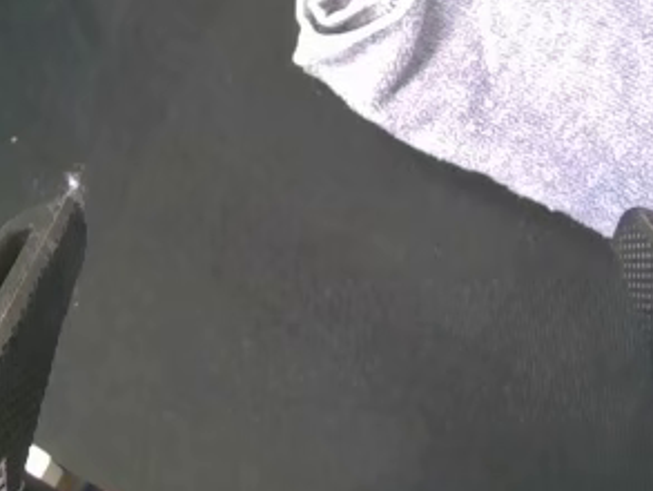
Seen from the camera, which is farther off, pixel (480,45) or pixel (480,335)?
pixel (480,335)

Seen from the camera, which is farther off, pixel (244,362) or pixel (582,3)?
pixel (244,362)

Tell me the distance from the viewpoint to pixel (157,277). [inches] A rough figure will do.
13

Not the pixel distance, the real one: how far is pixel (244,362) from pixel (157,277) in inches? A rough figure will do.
2

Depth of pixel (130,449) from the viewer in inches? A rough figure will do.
14

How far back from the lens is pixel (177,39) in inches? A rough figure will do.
13

